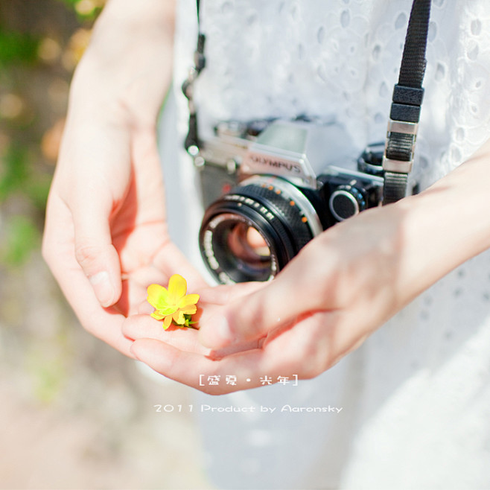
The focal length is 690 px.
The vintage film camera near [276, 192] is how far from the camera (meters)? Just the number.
0.439
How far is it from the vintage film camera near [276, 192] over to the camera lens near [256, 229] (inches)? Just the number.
1.2
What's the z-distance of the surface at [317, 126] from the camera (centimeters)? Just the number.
42.3
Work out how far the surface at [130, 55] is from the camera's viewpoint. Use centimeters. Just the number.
46.7
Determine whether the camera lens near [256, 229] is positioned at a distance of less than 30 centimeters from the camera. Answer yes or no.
No.
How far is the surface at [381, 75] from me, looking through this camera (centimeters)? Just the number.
40.0
